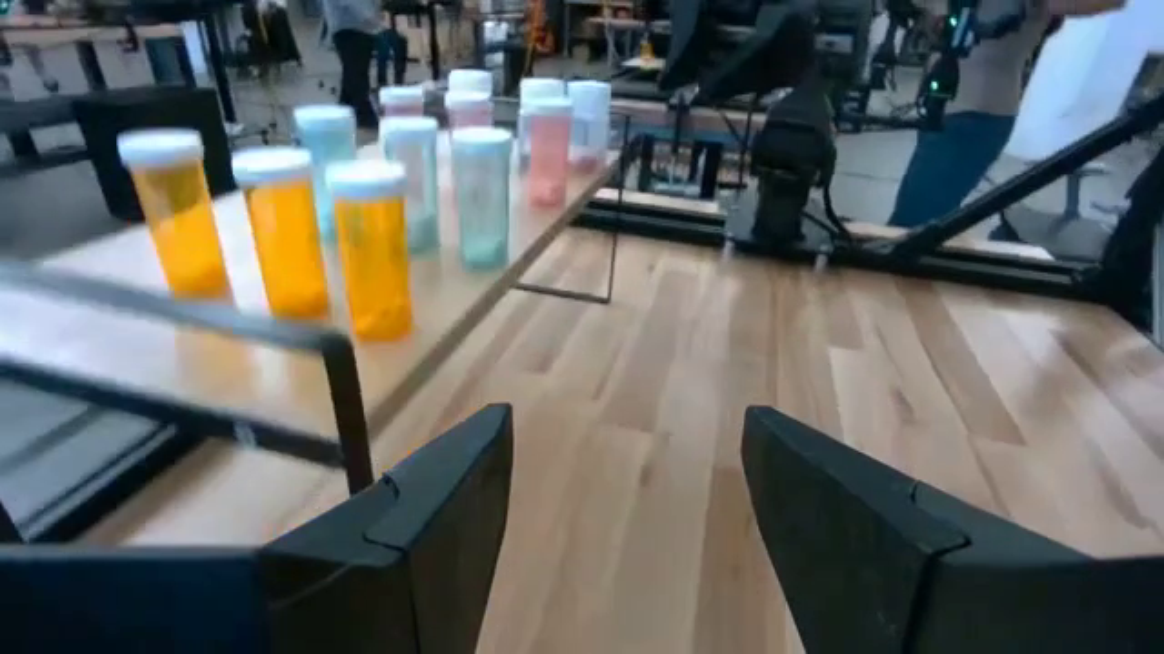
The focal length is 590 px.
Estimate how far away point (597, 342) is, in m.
0.52
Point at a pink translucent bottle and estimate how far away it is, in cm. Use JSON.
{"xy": [548, 111], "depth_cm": 34.9}
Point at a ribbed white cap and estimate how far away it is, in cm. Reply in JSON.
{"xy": [366, 178], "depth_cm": 19.9}
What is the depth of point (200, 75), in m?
3.72
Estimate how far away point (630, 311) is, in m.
0.57
